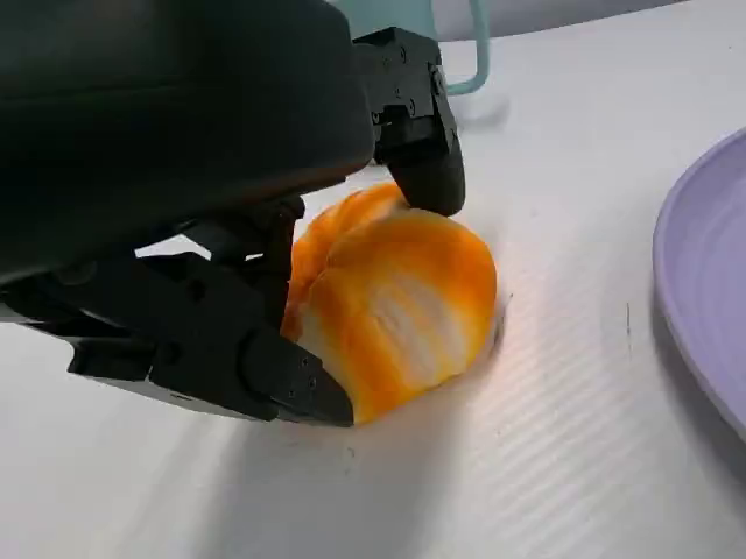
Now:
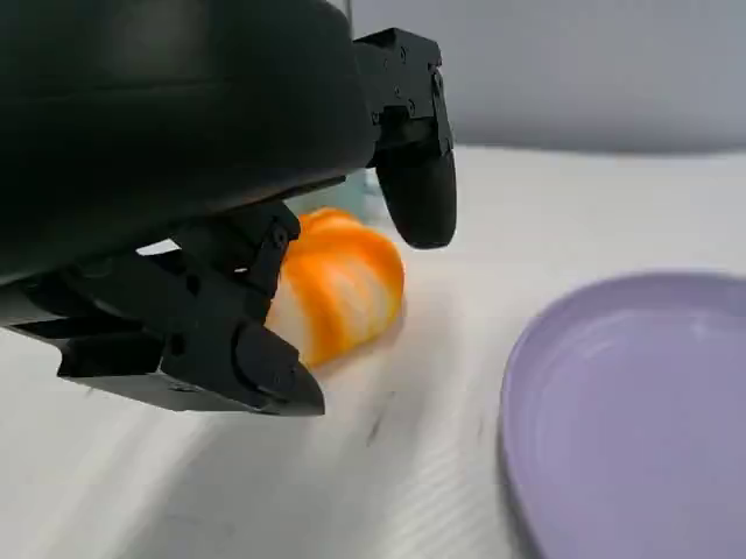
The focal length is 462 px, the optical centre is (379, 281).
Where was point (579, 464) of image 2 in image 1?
out of view
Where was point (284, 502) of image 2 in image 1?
[407, 421]
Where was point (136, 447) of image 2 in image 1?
hidden
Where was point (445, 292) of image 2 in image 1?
[556, 182]
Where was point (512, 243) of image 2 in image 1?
[629, 115]
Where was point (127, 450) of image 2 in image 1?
hidden
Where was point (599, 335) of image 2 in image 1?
out of view
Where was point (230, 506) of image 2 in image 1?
[349, 430]
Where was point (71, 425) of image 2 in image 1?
hidden
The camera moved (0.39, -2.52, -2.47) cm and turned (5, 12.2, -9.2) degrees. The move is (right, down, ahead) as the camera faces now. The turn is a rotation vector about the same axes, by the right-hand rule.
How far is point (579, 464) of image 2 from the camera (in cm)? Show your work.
In image 1: out of view, so can't triangulate
Depth by eye ≈ 18.0 cm
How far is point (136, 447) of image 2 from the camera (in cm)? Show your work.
In image 1: hidden, so can't triangulate
Depth by eye ≈ 19.5 cm
